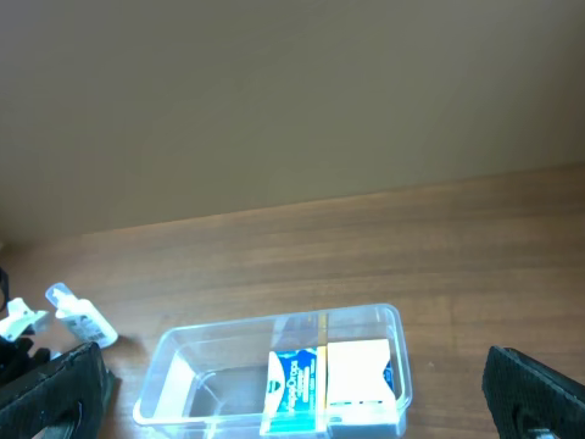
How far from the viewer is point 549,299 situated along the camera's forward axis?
1.740 feet

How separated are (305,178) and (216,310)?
32.0 centimetres

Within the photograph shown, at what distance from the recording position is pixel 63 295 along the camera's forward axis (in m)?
0.630

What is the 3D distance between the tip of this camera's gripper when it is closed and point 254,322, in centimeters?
43.4

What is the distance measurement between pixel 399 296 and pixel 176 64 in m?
0.548

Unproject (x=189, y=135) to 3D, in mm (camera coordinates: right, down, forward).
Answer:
(-204, -167, 794)

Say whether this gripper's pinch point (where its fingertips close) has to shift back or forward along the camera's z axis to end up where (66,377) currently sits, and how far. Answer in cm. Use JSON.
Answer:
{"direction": "back", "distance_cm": 1.7}

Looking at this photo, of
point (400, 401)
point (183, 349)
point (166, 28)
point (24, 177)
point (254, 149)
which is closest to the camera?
point (400, 401)

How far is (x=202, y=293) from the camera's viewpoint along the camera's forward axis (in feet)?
2.399

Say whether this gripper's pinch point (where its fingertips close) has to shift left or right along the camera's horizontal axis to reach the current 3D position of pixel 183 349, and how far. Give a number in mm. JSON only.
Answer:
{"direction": "left", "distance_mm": 154}

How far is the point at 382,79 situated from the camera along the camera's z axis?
671mm

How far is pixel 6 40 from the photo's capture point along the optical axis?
71.2 cm

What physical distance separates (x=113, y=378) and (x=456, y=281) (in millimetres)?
558

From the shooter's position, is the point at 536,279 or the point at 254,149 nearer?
the point at 536,279

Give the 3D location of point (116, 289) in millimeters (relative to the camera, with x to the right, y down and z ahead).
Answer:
(-355, 142, 810)

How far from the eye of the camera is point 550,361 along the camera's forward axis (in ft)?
1.534

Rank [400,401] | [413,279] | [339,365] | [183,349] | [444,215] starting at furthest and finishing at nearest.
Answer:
[444,215] > [413,279] > [183,349] > [339,365] > [400,401]

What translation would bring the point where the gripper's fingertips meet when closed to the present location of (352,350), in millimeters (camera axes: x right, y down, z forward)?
(75, 134, 411)

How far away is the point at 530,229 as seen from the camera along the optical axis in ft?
2.082

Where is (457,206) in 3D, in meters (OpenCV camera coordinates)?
(0.307, -0.024, 0.723)

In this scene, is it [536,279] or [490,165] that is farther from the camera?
[490,165]

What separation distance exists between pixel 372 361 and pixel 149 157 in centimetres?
61.5

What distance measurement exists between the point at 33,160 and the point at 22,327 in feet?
1.425

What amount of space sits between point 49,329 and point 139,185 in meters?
0.337

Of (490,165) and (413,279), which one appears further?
(490,165)

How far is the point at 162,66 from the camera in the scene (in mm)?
706

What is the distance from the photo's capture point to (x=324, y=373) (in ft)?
1.620
